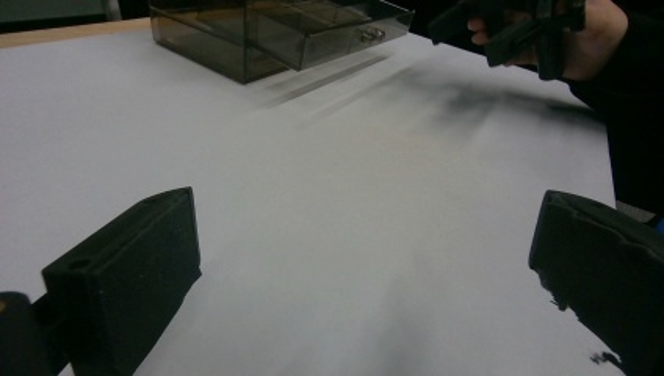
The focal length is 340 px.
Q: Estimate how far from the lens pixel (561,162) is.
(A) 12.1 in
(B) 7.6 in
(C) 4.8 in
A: (A) 12.1 in
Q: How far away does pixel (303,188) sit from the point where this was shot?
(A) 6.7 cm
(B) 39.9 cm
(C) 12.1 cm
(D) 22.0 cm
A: (D) 22.0 cm
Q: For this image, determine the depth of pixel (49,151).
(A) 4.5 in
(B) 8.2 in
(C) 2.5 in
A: (B) 8.2 in
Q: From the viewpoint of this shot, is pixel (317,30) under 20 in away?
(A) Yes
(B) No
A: (A) Yes
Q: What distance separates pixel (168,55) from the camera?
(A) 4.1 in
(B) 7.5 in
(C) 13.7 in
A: (C) 13.7 in
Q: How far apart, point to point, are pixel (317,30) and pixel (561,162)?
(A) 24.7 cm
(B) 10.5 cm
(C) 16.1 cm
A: (A) 24.7 cm
